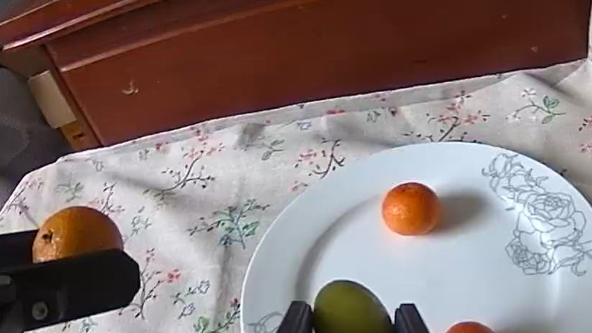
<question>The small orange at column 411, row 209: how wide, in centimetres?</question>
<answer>3.3 centimetres</answer>
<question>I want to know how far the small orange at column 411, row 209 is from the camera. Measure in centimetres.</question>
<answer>30.1 centimetres</answer>
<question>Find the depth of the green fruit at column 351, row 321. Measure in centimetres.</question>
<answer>13.2 centimetres</answer>
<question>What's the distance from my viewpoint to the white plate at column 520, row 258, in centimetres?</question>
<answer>28.6 centimetres</answer>
